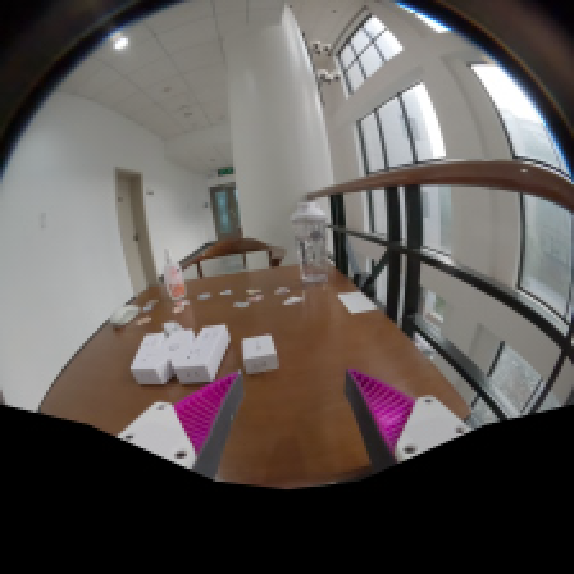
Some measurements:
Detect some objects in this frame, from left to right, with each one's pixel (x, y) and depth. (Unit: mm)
- white computer mouse: [126, 313]; 478 mm
- white box: [152, 365]; 262 mm
- white glue bottle: [172, 278]; 569 mm
- white box: [178, 342]; 320 mm
- white box: [193, 365]; 263 mm
- brown wooden chair: [226, 247]; 1279 mm
- white box: [260, 354]; 284 mm
- clear plastic bottle: [308, 221]; 514 mm
- small paper piece: [352, 301]; 471 mm

